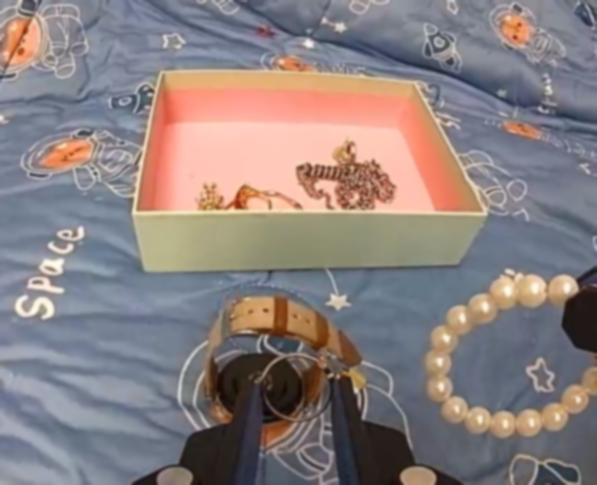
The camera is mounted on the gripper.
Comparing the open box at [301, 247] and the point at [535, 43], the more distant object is the point at [535, 43].
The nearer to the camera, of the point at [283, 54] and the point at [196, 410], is the point at [196, 410].
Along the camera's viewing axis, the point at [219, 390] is twenty centimetres out.
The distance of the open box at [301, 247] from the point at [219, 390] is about nine centimetres.
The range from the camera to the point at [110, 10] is forty-one centimetres.
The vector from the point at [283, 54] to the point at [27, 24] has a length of twenty-eight centimetres.
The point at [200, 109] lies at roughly thirty-five centimetres from the camera.
